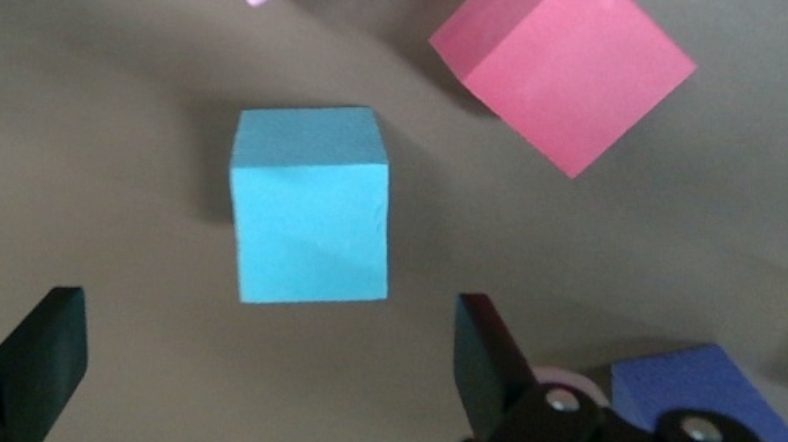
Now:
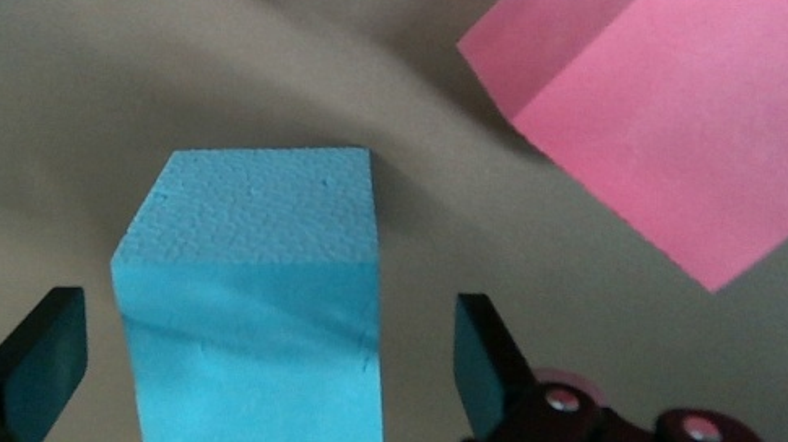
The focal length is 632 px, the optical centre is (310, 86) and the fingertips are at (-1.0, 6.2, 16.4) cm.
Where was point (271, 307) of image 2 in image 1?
[321, 194]
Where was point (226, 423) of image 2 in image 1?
[291, 269]
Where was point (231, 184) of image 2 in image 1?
[288, 128]
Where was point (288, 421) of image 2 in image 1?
[329, 266]
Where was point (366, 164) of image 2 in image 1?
[372, 116]
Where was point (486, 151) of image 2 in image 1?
[445, 109]
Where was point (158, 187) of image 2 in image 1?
[241, 130]
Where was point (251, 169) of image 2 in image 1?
[299, 120]
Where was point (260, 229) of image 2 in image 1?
[315, 151]
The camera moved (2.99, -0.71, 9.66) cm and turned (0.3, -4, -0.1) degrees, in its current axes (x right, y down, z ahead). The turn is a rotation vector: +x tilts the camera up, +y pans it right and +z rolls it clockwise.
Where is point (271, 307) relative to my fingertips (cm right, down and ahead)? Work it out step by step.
Match in image 1: (321, 194)
Lens distortion: small
Corrected for the turn = (321, 194) rotated by (-0.3, 4, 0.1) degrees = (365, 198)
Disparity in y = 198 - 307 = -109 px
Pixels from centre = 198 - 86 = 112 px
Depth = (focal length * move down - pixels from centre * move ahead) / disparity = (632 * (-0.71) - 112 * 9.66) / (-109) = (-448.72 - 1081.92) / (-109) = -1530.64 / (-109) = 14.0 cm
Right of the camera = (x - centre x) * depth / focal length = (271 - 310) * 14.0 / 632 = -0.9 cm
Down from the camera = (y - centre y) * depth / focal length = (307 - 86) * 14.0 / 632 = 4.9 cm
Offset = (right, down, depth) - fingertips = (-0.9, 4.9, 14.0) - (-1.0, 6.2, 16.4) = (0.1, -1.3, -2.4) cm
Between the fingers? maybe
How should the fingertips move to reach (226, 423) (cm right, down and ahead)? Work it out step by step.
Match in image 1: (291, 269)
Lens distortion: small
Corrected for the turn = (291, 269) rotated by (-0.3, 4, 0.1) degrees = (335, 273)
Disparity in y = 273 - 423 = -150 px
Pixels from centre = 273 - 86 = 187 px
Depth = (focal length * move down - pixels from centre * move ahead) / disparity = (632 * (-0.71) - 187 * 9.66) / (-150) = (-448.72 - 1806.42) / (-150) = -2255.14 / (-150) = 15.0 cm
Right of the camera = (x - centre x) * depth / focal length = (226 - 310) * 15.0 / 632 = -2.0 cm
Down from the camera = (y - centre y) * depth / focal length = (423 - 86) * 15.0 / 632 = 8.0 cm
Offset = (right, down, depth) - fingertips = (-2.0, 8.0, 15.0) - (-1.0, 6.2, 16.4) = (-1.0, 1.8, -1.4) cm
Between the fingers? maybe
